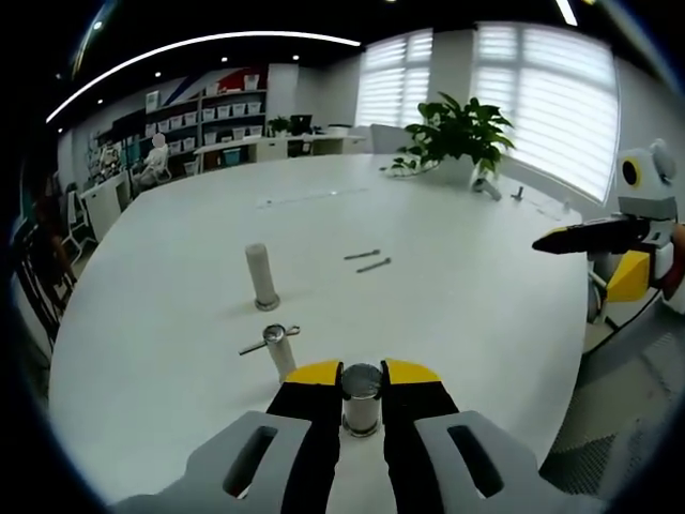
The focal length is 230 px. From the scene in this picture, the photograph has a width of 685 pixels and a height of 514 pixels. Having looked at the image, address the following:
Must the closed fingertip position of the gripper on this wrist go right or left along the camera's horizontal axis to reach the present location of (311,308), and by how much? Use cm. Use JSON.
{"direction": "left", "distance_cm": 4.9}

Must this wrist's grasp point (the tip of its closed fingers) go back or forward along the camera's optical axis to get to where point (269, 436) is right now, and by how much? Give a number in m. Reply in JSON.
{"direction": "back", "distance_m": 0.065}

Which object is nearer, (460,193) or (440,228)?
(440,228)

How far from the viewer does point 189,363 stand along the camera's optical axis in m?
0.144

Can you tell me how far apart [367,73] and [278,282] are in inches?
179.31

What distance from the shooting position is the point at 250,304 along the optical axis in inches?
8.43

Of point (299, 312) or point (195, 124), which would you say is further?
point (195, 124)

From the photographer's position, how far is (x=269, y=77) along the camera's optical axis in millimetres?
3510

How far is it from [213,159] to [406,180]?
188.45 inches

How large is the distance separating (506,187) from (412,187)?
752 mm

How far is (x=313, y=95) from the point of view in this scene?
4396mm

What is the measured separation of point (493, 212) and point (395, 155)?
899mm

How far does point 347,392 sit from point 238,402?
0.103 m

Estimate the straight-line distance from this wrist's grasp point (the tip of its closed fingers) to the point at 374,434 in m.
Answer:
0.061

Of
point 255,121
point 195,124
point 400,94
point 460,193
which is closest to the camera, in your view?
point 460,193

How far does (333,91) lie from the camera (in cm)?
410.5

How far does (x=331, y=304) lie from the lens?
22.7 cm

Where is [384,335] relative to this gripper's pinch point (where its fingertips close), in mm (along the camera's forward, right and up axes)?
(84, 21, -9)

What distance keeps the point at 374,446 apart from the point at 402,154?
59.12 inches

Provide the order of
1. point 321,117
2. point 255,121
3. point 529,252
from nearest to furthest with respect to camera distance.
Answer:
point 529,252 → point 255,121 → point 321,117

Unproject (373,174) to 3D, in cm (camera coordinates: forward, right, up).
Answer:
(74.7, 5.3, 30.7)

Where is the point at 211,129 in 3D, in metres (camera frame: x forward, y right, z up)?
(3.418, -3.085, 2.805)

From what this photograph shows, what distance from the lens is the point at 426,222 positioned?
1.401 ft

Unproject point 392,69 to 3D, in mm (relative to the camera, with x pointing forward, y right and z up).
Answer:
(2662, 560, 3142)

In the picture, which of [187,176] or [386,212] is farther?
[187,176]

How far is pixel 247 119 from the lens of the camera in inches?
148.90

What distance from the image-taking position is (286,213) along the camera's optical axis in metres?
0.407
